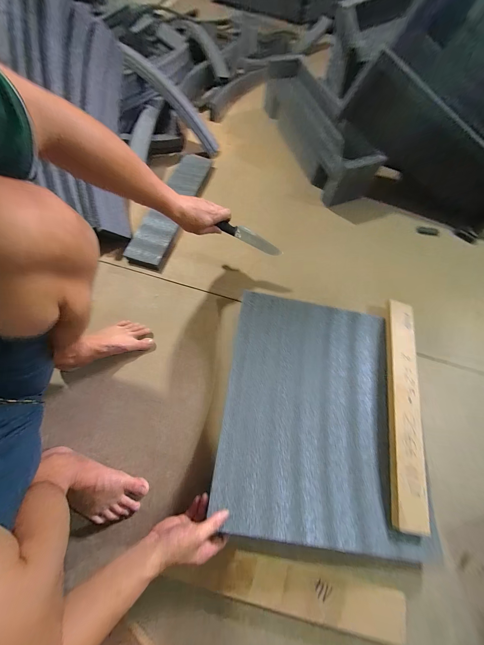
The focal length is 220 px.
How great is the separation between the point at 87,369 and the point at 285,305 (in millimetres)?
536

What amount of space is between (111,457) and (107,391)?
0.150 m

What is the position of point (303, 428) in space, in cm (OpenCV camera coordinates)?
(14.4, 24.9, 51.6)

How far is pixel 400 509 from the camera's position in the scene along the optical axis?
1.452 feet

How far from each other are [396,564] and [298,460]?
0.260 m

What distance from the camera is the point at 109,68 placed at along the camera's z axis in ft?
2.225

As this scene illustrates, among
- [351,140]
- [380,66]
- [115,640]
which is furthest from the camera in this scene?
[351,140]

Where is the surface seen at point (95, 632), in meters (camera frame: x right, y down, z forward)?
(-0.186, 0.396, 0.280)

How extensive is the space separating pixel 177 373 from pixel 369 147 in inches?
36.88

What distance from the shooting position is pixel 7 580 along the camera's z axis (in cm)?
17.7

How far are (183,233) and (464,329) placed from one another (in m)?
0.918

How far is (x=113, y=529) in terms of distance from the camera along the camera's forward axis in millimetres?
463

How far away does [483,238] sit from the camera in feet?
2.484

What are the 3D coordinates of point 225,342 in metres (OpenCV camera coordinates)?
(-0.043, 0.053, 0.586)

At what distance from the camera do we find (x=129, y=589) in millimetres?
312

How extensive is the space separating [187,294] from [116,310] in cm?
20.6

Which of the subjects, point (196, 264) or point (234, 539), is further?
point (196, 264)

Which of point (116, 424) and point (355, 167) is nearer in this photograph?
point (116, 424)

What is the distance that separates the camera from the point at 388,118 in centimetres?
65.7

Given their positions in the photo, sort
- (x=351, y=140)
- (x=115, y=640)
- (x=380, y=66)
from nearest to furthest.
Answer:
1. (x=115, y=640)
2. (x=380, y=66)
3. (x=351, y=140)

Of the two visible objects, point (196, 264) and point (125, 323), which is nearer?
point (125, 323)

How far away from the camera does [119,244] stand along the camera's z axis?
0.683m

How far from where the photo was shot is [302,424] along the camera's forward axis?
1.704 feet
